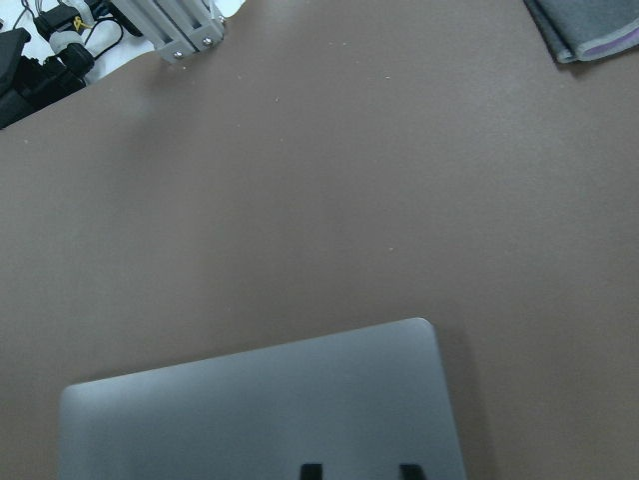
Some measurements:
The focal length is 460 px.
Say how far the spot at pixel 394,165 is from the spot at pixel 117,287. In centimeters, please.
26.2 centimeters.
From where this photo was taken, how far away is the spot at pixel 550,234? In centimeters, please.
29.7 centimeters.
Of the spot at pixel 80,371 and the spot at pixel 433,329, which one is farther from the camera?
The spot at pixel 80,371.
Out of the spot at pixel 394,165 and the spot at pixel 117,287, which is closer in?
The spot at pixel 394,165.
